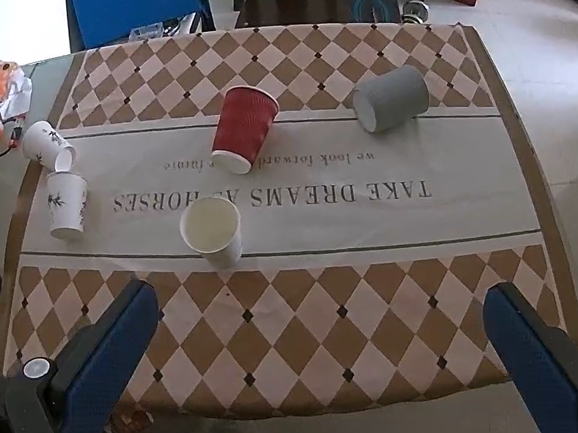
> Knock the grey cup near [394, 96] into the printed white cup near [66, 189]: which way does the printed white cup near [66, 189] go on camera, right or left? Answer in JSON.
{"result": "left"}
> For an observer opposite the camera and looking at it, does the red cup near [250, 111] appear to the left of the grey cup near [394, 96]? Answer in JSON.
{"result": "no"}
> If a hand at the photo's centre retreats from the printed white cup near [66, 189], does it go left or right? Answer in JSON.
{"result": "right"}
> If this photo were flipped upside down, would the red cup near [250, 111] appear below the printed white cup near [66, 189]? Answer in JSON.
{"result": "yes"}
